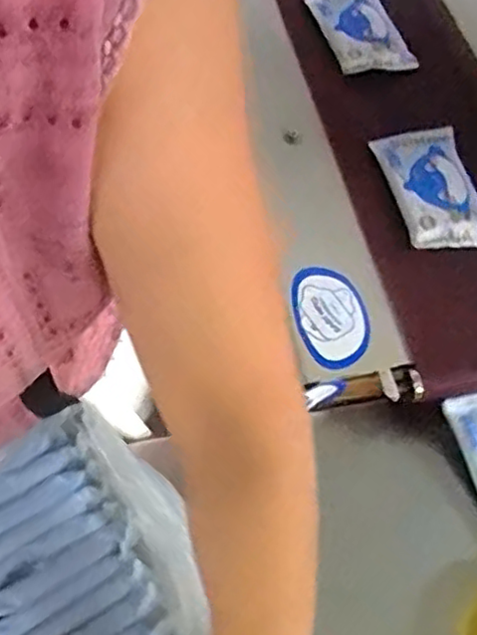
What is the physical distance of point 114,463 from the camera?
50.7cm

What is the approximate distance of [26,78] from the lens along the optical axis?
0.20 m

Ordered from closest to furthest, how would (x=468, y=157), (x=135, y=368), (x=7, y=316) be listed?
(x=7, y=316)
(x=135, y=368)
(x=468, y=157)

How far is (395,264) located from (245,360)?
402 mm

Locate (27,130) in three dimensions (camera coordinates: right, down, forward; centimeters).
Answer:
(-7.1, -6.3, 21.4)

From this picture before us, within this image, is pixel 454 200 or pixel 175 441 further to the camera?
pixel 454 200

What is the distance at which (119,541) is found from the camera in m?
0.51

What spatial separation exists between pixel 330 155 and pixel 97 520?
0.42 m

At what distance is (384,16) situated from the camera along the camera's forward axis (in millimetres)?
766

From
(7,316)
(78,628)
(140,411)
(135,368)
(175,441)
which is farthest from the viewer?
(140,411)

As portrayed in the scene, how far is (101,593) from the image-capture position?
500 millimetres

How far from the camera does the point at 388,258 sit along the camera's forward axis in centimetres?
66.2

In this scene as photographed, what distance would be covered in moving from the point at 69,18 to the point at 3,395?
0.24m

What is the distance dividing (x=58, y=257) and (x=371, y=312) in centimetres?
39.2

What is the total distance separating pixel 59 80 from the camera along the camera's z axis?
0.19m

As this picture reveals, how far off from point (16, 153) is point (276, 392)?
0.502ft

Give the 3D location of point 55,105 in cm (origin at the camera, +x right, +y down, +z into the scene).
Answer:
(-5.8, -6.7, 20.3)

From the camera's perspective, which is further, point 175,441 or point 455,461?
point 455,461

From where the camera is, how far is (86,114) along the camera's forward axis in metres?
0.20

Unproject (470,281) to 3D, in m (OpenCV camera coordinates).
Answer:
(0.225, -0.036, 0.653)

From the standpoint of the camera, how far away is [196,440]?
1.107 feet

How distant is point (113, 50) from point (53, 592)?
0.43 meters

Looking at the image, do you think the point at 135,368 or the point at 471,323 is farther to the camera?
the point at 471,323
